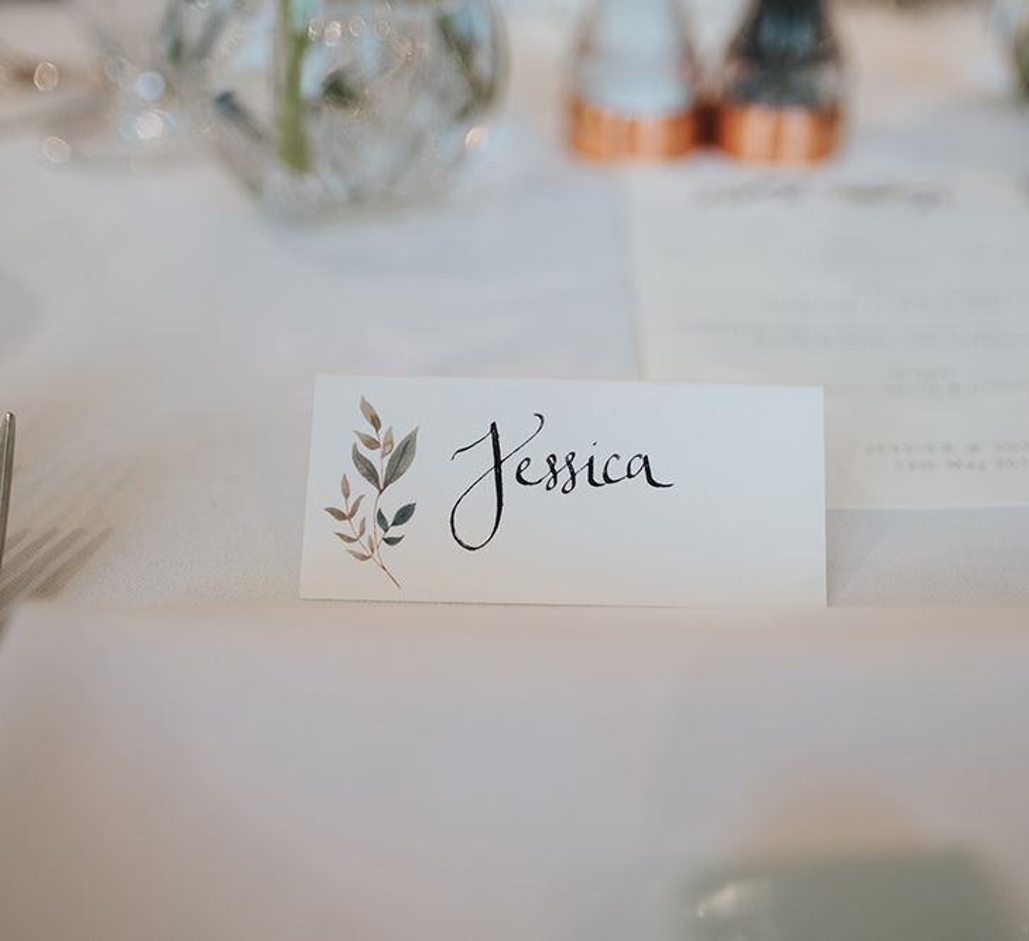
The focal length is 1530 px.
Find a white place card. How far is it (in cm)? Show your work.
Pixel: (563, 491)
Opposite edges: (309, 491), (822, 495)
Size in pixels = √((822 - 309)² + (495 - 491)²) = 513 px
Physical size ≈ 8.9 cm
Depth = focal length × physical size / size in pixels = 1530 × 8.9 / 513 = 26.5 cm
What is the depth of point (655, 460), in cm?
26.7
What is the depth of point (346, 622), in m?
0.250
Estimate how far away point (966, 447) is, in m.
0.297
